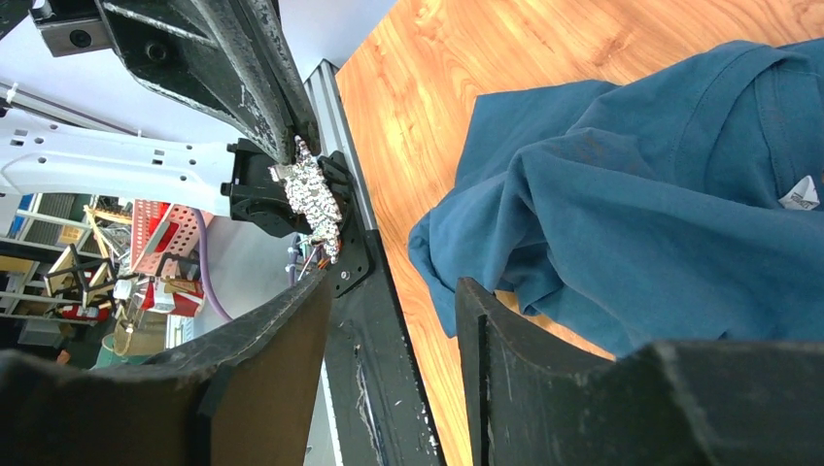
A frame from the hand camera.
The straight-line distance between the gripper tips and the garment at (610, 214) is 12cm.
